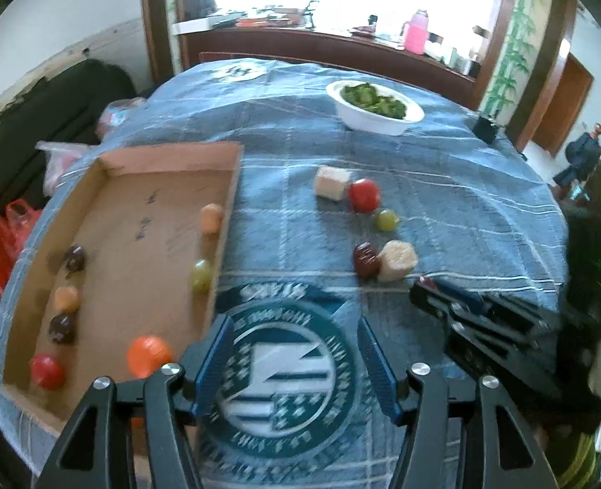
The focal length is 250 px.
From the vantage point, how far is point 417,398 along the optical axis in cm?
6.4

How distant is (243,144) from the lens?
0.298 metres

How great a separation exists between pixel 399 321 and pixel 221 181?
220mm

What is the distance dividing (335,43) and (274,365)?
86.0cm

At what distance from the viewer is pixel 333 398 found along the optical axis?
0.150m

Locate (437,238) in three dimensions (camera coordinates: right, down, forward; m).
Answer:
(0.144, -0.007, 0.240)

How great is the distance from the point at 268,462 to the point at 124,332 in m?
0.144

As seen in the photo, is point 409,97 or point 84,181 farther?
point 409,97

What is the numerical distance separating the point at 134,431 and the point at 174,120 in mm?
364

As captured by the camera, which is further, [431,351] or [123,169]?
[123,169]

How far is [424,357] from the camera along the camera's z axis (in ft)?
0.553

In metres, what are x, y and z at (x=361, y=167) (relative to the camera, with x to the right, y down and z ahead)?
(0.075, -0.094, 0.294)

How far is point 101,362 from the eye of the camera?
0.137 meters

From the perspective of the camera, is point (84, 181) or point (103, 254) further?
point (84, 181)

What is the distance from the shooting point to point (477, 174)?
1.070ft

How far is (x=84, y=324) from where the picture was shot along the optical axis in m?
0.151

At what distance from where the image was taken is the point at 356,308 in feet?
0.627
